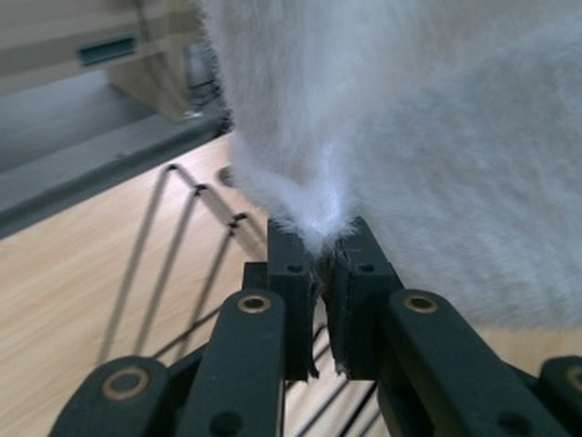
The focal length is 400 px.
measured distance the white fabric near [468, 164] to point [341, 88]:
0.04 m
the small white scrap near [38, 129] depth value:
no small white scrap in this image
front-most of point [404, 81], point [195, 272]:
point [404, 81]
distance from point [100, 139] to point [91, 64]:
0.35 m
